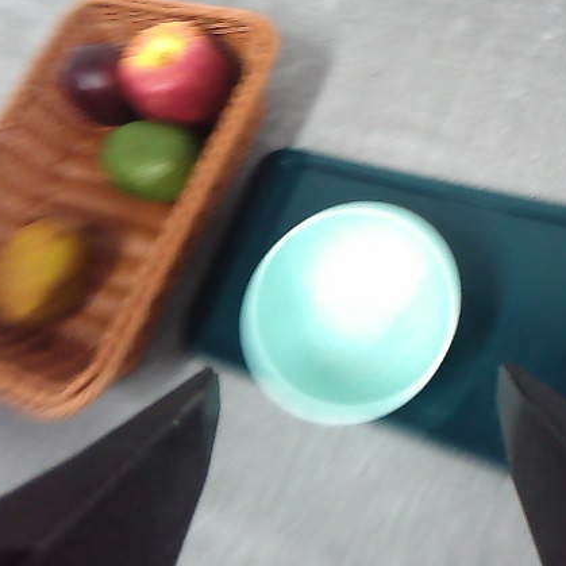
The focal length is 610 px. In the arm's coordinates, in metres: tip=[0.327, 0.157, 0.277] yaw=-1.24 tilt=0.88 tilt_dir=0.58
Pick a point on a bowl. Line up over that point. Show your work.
Bowl: pixel (353, 312)
Going straight down, the gripper lands at: (482, 494)
Error right in the picture ~ -0.070 m
Error up in the picture ~ 0.107 m
Picture right, in the arm's axes = (cos(yaw), sin(yaw)) = (cos(-1.24), sin(-1.24)) = (0.325, -0.946)
Picture up, in the arm's axes = (-sin(yaw), cos(yaw)) = (0.946, 0.325)
Move = error right * picture right + error up * picture up = -0.070 * (0.325, -0.946) + 0.107 * (0.946, 0.325) = (0.078, 0.101) m
New position = tip + move = (0.327, 0.157) + (0.078, 0.101) = (0.405, 0.258) m
Length of the move = sqrt(0.078**2 + 0.101**2) = 0.128 m
Lined up before moving (within 0.02 m)? 0.128 >= 0.02, so no
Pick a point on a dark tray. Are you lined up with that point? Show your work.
Dark tray: pixel (549, 289)
Going straight down, the gripper lands at: (482, 494)
Error right in the picture ~ 0.051 m
Error up in the picture ~ 0.114 m
Picture right, in the arm's axes = (cos(yaw), sin(yaw)) = (cos(-1.24), sin(-1.24)) = (0.325, -0.946)
Picture up, in the arm's axes = (-sin(yaw), cos(yaw)) = (0.946, 0.325)
Move = error right * picture right + error up * picture up = 0.051 * (0.325, -0.946) + 0.114 * (0.946, 0.325) = (0.124, -0.011) m
New position = tip + move = (0.327, 0.157) + (0.124, -0.011) = (0.451, 0.146) m
Length of the move = sqrt(0.124**2 + (-0.011)**2) = 0.124 m
Lined up (within 0.02 m)? 0.124 >= 0.02, so no
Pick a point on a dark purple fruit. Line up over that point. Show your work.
Dark purple fruit: pixel (93, 79)
Going straight down, the gripper lands at: (482, 494)
Error right in the picture ~ -0.243 m
Error up in the picture ~ 0.273 m
Picture right, in the arm's axes = (cos(yaw), sin(yaw)) = (cos(-1.24), sin(-1.24)) = (0.325, -0.946)
Picture up, in the arm's axes = (-sin(yaw), cos(yaw)) = (0.946, 0.325)
Move = error right * picture right + error up * picture up = -0.243 * (0.325, -0.946) + 0.273 * (0.946, 0.325) = (0.179, 0.319) m
New position = tip + move = (0.327, 0.157) + (0.179, 0.319) = (0.506, 0.476) m
Length of the move = sqrt(0.179**2 + 0.319**2) = 0.366 m
Lined up before moving (within 0.02 m)? 0.366 >= 0.02, so no
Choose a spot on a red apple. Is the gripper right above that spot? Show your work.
Red apple: pixel (177, 69)
Going straight down, the gripper lands at: (482, 494)
Error right in the picture ~ -0.172 m
Error up in the picture ~ 0.261 m
Picture right, in the arm's axes = (cos(yaw), sin(yaw)) = (cos(-1.24), sin(-1.24)) = (0.325, -0.946)
Picture up, in the arm's axes = (-sin(yaw), cos(yaw)) = (0.946, 0.325)
Move = error right * picture right + error up * picture up = -0.172 * (0.325, -0.946) + 0.261 * (0.946, 0.325) = (0.191, 0.248) m
New position = tip + move = (0.327, 0.157) + (0.191, 0.248) = (0.518, 0.405) m
Length of the move = sqrt(0.191**2 + 0.248**2) = 0.313 m
Lined up (within 0.02 m)? 0.313 >= 0.02, so no
